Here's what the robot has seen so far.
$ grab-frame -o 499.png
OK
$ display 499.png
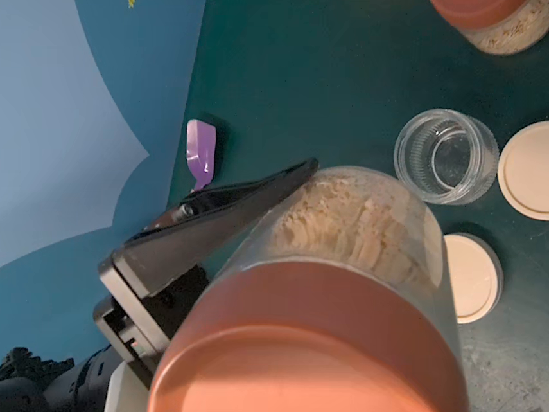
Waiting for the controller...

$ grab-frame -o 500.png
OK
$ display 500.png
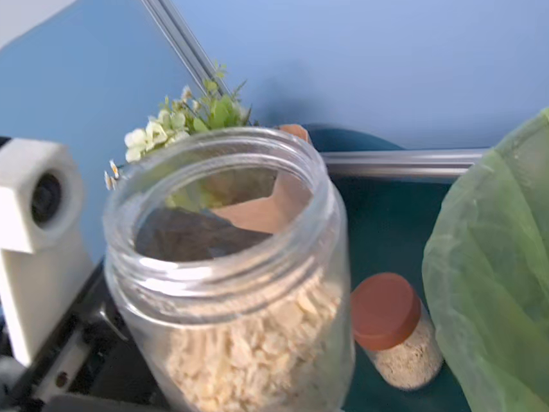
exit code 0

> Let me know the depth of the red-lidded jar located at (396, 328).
about 17.2 in
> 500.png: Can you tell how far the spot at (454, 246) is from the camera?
about 9.8 in
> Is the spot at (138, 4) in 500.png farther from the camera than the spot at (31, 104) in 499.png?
yes
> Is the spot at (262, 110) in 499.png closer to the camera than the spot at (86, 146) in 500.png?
yes
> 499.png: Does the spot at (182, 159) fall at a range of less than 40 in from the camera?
yes
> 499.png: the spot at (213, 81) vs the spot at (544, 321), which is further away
the spot at (213, 81)
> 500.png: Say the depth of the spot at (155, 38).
about 32.1 in
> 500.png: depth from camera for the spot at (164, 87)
about 32.9 in
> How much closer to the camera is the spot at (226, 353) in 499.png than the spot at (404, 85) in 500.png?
20.4 in
